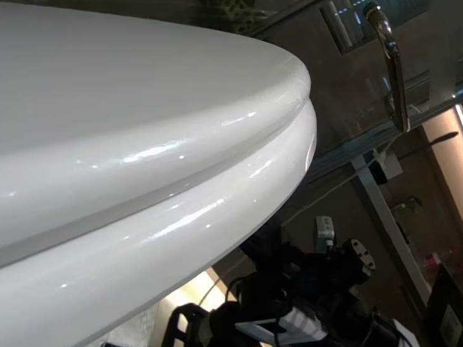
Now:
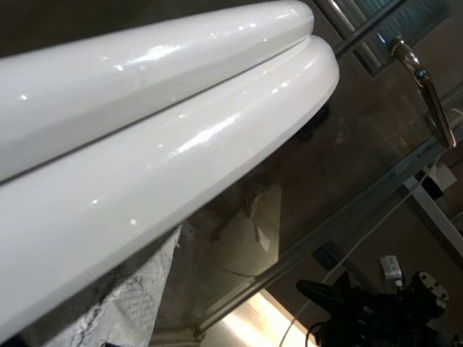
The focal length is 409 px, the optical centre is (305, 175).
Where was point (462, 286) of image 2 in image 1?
[388, 272]
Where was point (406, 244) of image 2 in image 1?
[343, 224]
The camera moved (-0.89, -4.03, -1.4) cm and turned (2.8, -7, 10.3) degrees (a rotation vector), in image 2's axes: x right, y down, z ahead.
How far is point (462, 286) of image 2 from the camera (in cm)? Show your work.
Same point in image 1: (388, 272)
Lens distortion: small
With the camera's turn undone = (388, 272) rotated by (-2.8, 7, -10.3) degrees = (462, 275)
Disparity in y = 275 − 286 = -11 px
Pixels from centre = 275 − 175 = 100 px
Depth = (focal length × move down − pixels from centre × move ahead) ÷ disparity = (409 × (-4.03) − 100 × (-1.4)) ÷ (-11) = (-1648.27 − (-140)) ÷ (-11) = -1508.27 ÷ (-11) = 137.1 cm
